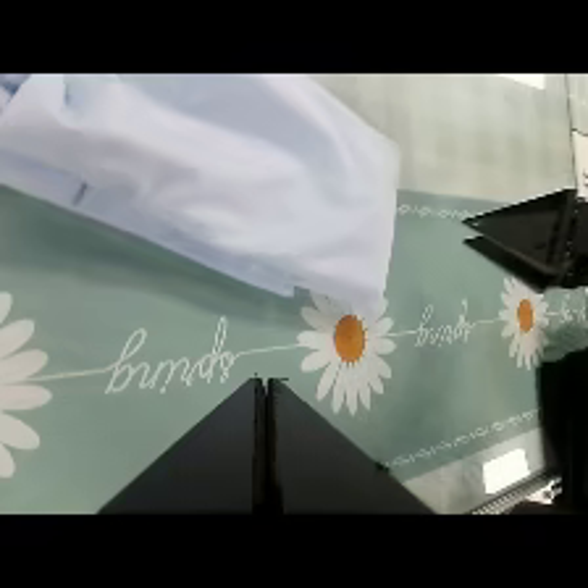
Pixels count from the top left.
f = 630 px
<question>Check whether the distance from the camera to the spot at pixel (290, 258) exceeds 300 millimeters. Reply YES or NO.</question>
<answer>YES</answer>
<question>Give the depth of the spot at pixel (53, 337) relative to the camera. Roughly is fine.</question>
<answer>346 millimeters</answer>
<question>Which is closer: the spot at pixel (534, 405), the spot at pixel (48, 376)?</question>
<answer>the spot at pixel (48, 376)</answer>
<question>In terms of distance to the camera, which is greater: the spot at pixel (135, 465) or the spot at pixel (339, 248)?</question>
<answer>the spot at pixel (339, 248)</answer>
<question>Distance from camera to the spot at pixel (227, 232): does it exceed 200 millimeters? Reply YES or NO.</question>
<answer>YES</answer>
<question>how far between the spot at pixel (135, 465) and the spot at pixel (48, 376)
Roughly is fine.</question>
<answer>76 millimeters</answer>
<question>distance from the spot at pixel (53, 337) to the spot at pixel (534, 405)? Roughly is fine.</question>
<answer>571 millimeters</answer>
